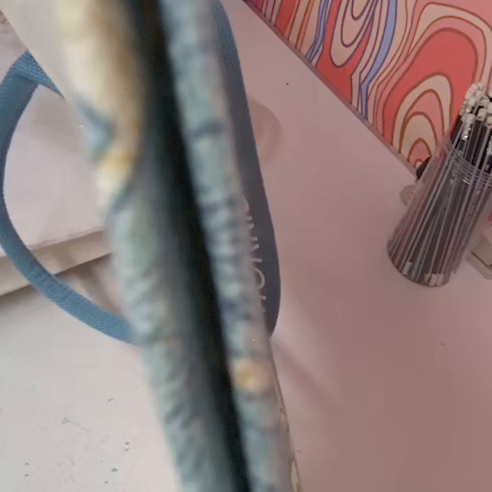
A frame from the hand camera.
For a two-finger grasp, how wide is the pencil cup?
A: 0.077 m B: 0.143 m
A
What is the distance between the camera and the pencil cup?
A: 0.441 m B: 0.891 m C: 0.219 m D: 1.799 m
A
